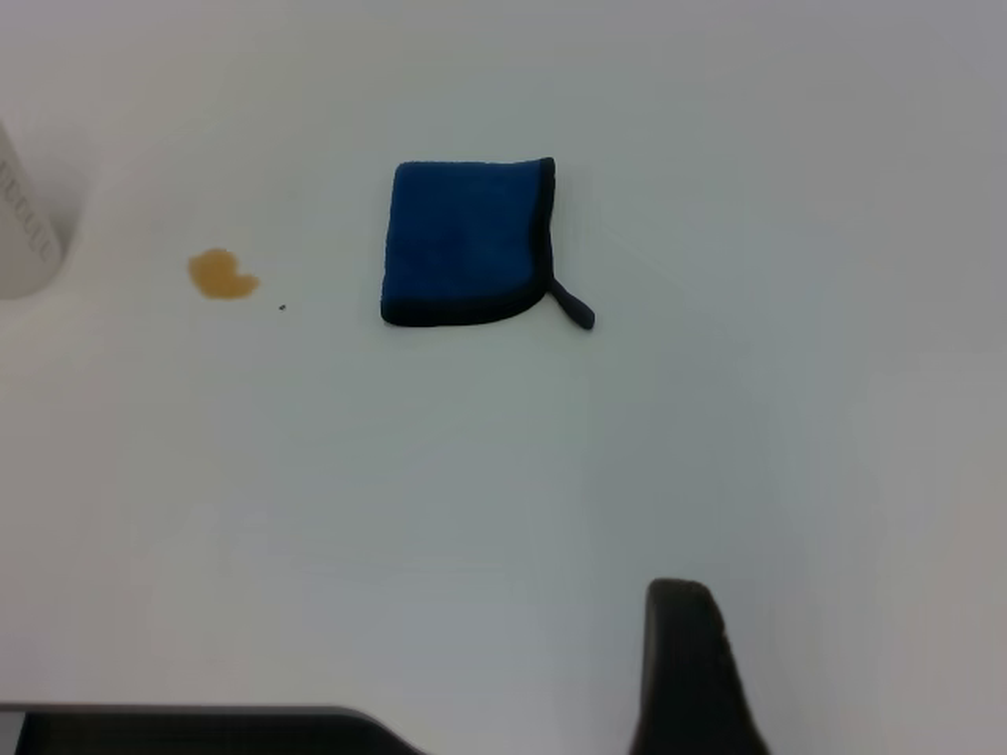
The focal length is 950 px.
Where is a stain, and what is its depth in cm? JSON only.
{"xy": [221, 276], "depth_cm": 61.8}
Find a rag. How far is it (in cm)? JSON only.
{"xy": [469, 239], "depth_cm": 60.2}
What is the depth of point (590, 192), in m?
0.63
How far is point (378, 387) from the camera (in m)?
0.56
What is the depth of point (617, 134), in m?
0.66
